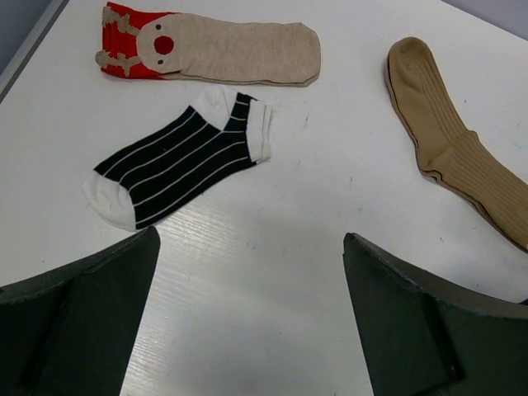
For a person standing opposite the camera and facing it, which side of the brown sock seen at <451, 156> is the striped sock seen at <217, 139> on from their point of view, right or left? right
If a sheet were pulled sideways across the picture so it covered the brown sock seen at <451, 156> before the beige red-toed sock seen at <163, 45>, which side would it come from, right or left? right
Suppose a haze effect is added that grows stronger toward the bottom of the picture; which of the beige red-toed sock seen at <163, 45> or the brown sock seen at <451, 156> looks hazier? the brown sock
